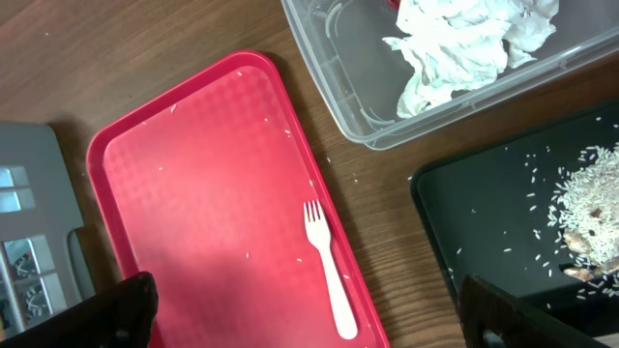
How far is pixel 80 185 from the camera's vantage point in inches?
17.76

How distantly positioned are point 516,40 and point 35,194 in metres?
0.583

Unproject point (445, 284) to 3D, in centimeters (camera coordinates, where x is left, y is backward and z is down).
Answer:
(-14.6, -32.7, 11.7)

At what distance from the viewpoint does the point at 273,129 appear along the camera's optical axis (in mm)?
372

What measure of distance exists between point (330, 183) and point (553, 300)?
24.8 centimetres

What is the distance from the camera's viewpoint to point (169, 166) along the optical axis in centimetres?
40.9

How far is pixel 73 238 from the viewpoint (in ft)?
1.426

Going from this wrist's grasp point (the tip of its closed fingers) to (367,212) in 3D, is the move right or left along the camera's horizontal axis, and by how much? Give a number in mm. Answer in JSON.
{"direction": "right", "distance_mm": 67}

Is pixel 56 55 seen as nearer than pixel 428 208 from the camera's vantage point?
No

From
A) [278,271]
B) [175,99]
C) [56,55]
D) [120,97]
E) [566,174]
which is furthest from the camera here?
[56,55]

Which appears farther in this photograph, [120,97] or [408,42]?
[120,97]

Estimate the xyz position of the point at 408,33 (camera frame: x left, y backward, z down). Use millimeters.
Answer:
(-100, -305, -137)

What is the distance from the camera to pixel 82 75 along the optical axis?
0.449 meters

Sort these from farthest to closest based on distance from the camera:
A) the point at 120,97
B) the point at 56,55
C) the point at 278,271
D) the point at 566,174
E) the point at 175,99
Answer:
the point at 56,55 > the point at 120,97 > the point at 175,99 > the point at 278,271 > the point at 566,174

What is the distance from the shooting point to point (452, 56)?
301mm

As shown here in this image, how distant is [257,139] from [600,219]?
1.159 feet

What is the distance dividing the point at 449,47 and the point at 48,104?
0.550m

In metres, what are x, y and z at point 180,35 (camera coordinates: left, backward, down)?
(0.165, -0.407, -0.180)

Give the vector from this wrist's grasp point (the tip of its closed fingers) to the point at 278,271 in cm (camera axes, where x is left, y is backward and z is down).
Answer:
(3.4, -27.7, 8.1)

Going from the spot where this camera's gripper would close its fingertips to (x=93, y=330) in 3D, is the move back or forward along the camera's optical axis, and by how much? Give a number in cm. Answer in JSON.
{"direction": "back", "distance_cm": 2.7}

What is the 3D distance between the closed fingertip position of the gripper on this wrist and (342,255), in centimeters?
26.6

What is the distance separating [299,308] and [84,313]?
0.328 meters

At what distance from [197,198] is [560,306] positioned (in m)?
0.408

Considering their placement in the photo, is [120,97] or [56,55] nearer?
[120,97]

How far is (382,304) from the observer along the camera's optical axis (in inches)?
13.60

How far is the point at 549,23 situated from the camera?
0.280 meters

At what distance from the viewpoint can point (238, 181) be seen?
0.384 meters
